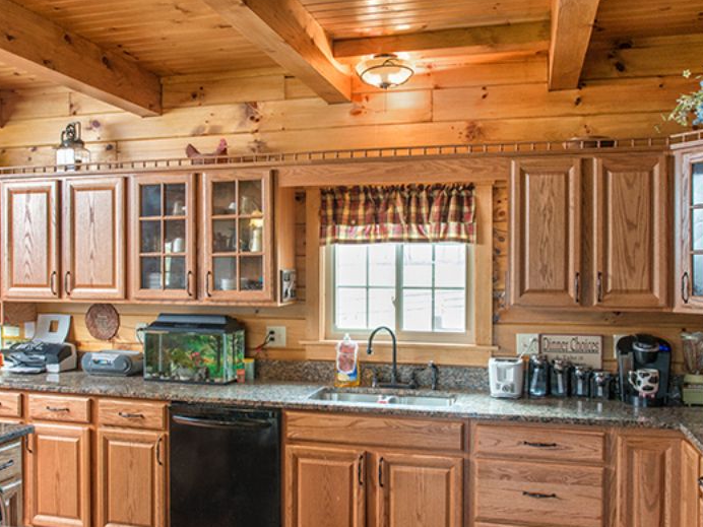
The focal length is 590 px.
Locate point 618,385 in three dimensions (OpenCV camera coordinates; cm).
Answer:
(134, 61, 285)

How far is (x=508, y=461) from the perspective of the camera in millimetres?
2583

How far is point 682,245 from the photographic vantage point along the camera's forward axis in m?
2.55

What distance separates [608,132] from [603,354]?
1.15 m

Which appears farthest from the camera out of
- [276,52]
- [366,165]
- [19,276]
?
[19,276]

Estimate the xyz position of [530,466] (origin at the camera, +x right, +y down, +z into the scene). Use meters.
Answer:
(0.80, 0.90, 2.55)

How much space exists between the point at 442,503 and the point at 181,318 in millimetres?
1776

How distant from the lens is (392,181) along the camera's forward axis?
121 inches

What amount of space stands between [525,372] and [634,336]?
0.57m

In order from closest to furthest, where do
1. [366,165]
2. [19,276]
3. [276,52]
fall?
[276,52]
[366,165]
[19,276]

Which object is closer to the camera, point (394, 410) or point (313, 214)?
point (394, 410)

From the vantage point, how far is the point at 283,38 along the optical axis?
8.00 ft

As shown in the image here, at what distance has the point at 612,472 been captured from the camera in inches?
97.2

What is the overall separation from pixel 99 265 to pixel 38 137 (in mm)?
1154

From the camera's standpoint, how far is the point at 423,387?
3.22 meters

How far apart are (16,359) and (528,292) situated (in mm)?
3028

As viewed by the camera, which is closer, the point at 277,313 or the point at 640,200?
the point at 640,200

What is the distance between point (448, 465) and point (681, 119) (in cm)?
189

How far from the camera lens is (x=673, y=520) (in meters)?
2.38

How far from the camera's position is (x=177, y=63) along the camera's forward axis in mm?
3502

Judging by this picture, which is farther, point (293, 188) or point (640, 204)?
point (293, 188)

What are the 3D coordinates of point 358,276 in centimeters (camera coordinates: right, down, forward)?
(5, 8, 346)

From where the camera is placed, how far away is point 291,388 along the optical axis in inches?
127
